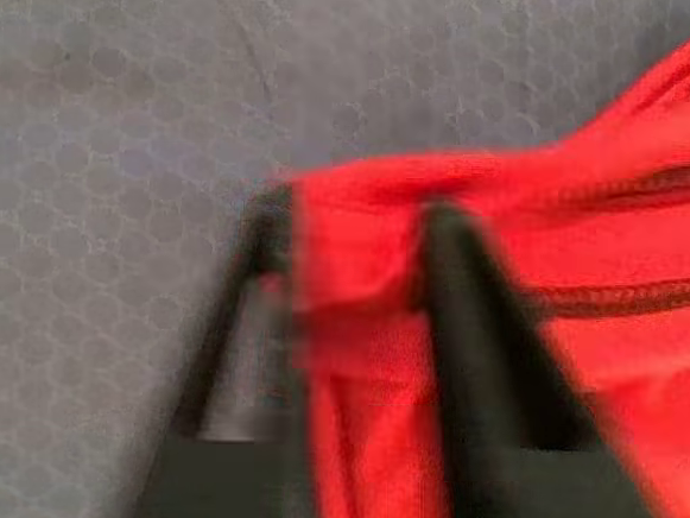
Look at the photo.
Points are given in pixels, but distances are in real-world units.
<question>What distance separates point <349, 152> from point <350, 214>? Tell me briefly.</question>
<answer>Best guess: 2.8 cm.</answer>
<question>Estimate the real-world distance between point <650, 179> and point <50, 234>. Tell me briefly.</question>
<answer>The distance is about 12.7 cm.</answer>
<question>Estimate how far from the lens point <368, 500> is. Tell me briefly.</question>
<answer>I'd estimate 14.9 cm.</answer>
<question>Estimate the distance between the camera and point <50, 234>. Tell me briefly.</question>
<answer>The camera is 15.4 cm from point <50, 234>.</answer>
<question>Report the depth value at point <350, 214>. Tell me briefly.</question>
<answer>Around 15.2 cm.</answer>
